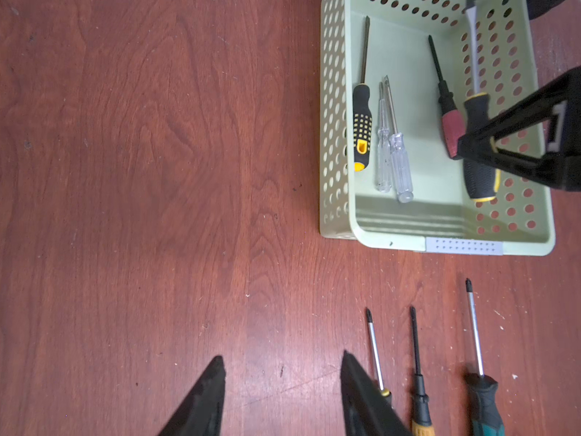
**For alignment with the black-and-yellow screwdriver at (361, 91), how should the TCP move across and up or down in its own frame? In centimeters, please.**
8.5 centimeters to the right and 8.5 centimeters up.

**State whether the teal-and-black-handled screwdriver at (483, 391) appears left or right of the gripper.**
Right.

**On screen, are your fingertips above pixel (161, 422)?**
Yep.

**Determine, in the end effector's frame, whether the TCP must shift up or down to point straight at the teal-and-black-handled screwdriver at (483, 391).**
Down.

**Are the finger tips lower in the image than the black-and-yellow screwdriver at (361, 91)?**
Yep.

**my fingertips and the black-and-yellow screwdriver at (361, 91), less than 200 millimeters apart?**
Nope.

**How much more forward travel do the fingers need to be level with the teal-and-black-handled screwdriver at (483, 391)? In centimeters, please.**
9.0 centimeters.

